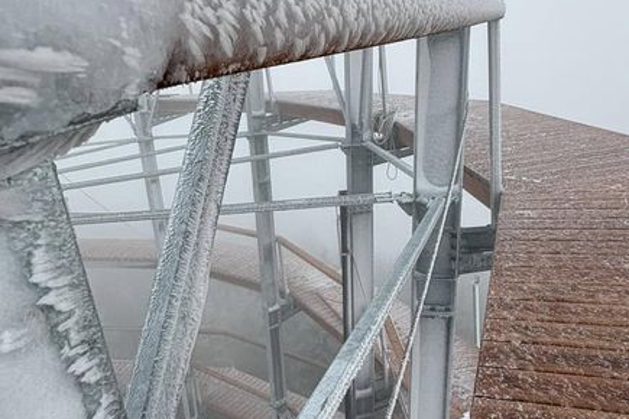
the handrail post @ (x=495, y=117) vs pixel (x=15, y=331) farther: the handrail post @ (x=495, y=117)
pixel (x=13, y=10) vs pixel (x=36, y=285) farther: pixel (x=36, y=285)
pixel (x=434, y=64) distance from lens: 3608 mm
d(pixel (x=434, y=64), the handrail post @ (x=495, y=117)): 862 mm
